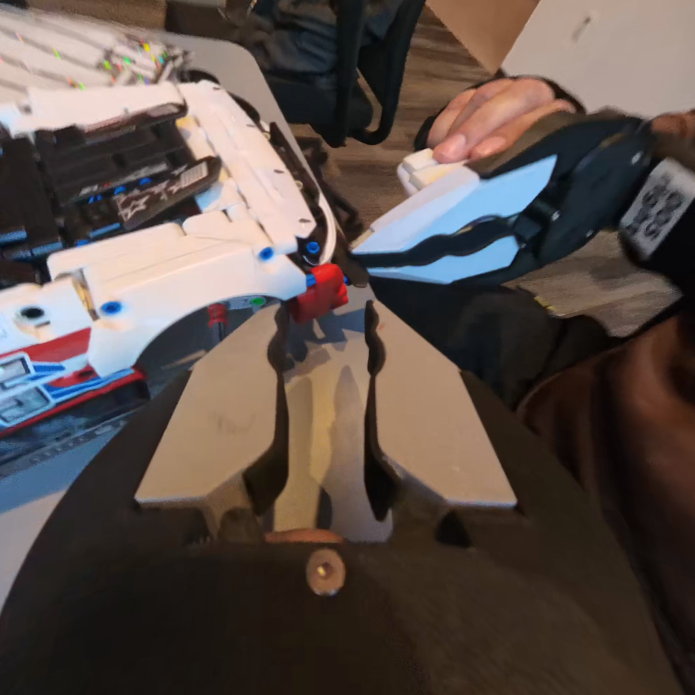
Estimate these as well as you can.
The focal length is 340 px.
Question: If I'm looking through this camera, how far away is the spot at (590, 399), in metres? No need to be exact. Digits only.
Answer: 0.29

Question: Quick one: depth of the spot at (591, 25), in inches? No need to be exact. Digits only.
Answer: 76

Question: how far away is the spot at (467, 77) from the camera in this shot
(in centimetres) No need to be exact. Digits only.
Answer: 230

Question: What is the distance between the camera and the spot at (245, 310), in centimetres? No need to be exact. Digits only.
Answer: 14

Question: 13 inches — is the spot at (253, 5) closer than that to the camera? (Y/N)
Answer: N

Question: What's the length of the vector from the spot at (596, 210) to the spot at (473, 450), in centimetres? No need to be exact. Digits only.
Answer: 19

